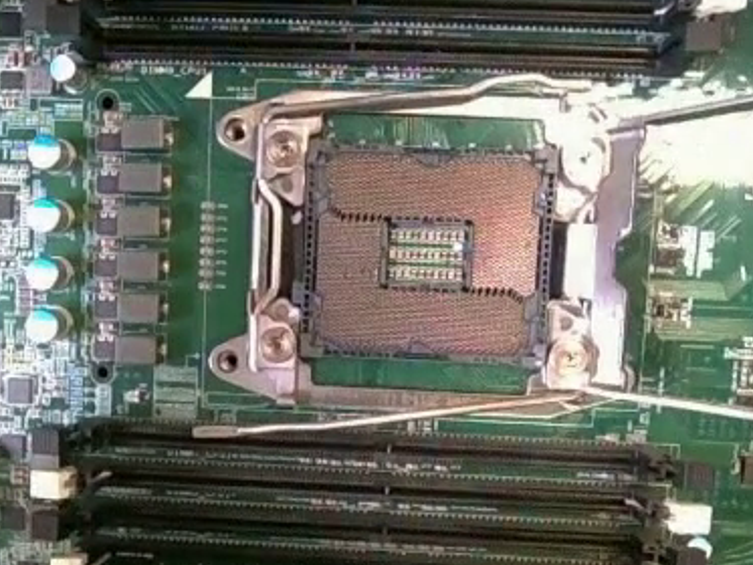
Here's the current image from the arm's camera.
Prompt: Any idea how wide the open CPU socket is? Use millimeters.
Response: It measures about 60 millimeters.

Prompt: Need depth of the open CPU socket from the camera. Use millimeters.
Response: The camera is 191 millimeters from the open CPU socket.

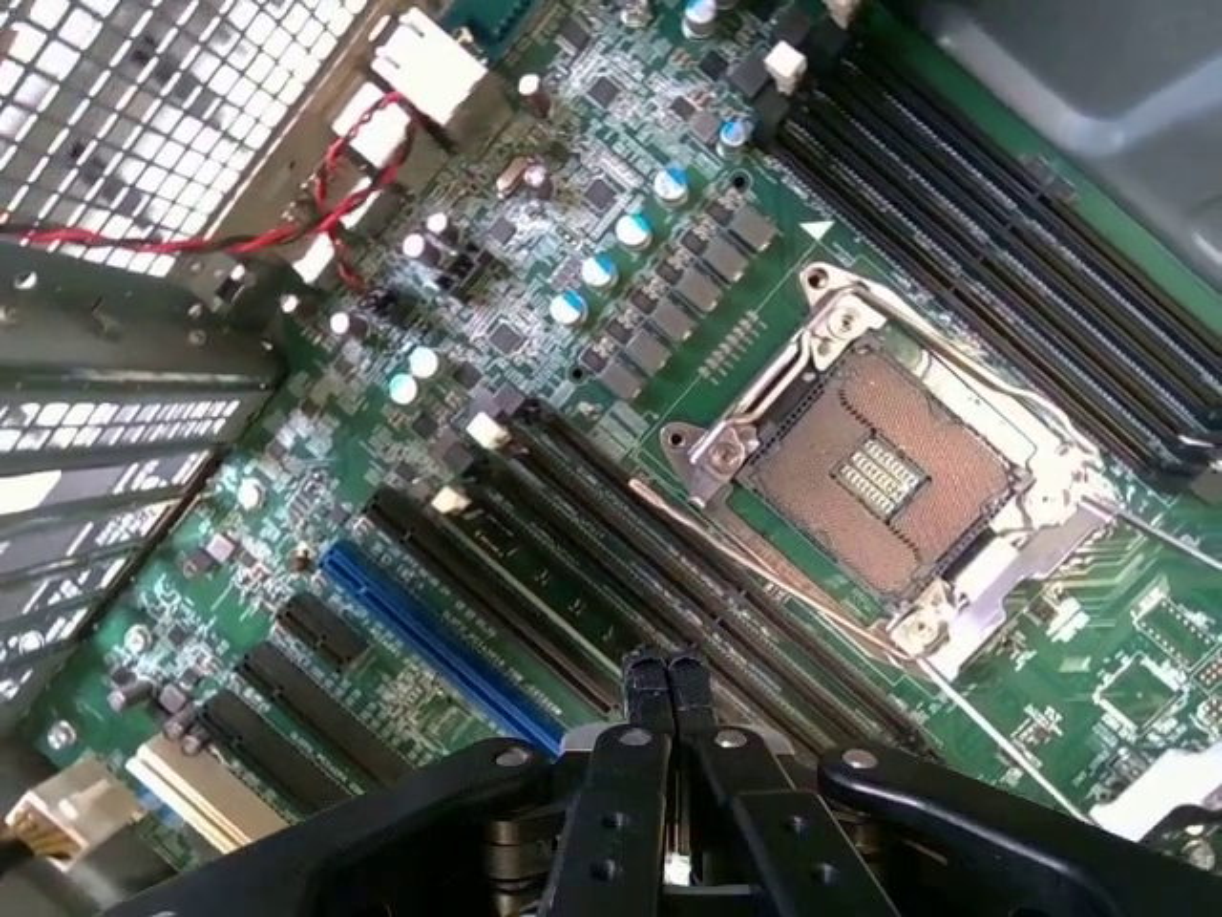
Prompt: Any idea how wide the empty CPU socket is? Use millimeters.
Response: It measures about 59 millimeters.

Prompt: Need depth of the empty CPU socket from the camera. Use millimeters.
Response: The camera is 199 millimeters from the empty CPU socket.

